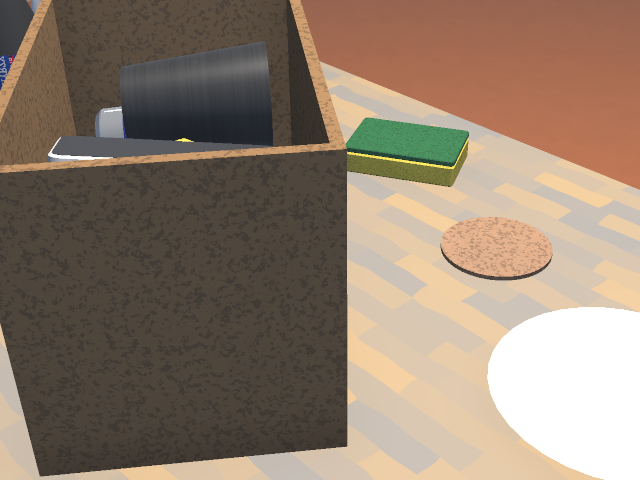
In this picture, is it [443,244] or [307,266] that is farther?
[443,244]

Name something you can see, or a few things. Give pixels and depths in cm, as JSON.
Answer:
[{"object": "cup", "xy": [200, 97], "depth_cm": 62.6}, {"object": "sponge", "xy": [407, 151], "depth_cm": 90.3}]

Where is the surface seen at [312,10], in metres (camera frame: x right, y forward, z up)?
(-0.028, 3.461, 0.868)

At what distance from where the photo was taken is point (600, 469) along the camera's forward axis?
56.5cm

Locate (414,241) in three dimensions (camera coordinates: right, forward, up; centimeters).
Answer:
(8.4, 81.8, -0.1)

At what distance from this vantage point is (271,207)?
50.2cm

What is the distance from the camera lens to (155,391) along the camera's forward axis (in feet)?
1.845

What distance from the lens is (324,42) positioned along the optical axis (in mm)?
3171

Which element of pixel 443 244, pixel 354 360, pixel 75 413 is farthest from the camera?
pixel 443 244

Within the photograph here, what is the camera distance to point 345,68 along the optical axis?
2967 millimetres

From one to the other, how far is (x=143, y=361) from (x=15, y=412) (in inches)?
5.84

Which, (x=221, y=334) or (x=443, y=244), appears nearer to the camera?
(x=221, y=334)

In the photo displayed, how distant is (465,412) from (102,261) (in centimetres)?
27.5

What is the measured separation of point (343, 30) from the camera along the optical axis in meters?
3.269

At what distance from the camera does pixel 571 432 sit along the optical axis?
608 millimetres

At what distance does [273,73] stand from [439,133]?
9.17 inches

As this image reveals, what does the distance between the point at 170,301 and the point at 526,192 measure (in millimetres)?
468

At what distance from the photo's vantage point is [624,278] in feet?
2.505
